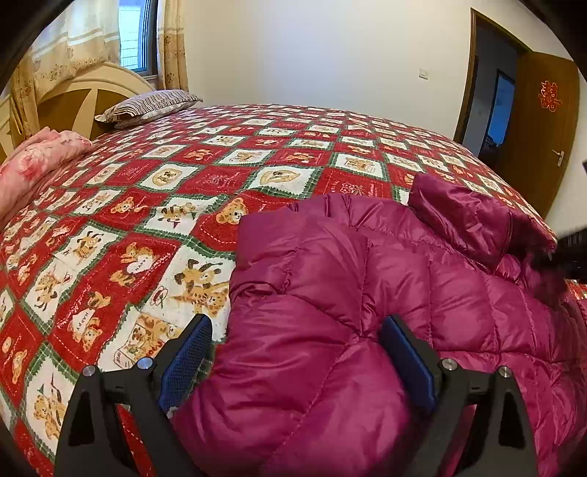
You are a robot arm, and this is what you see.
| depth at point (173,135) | 49.9 centimetres |
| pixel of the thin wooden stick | no thin wooden stick visible |
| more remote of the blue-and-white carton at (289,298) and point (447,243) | not in view |
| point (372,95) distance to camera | 145.5 centimetres |
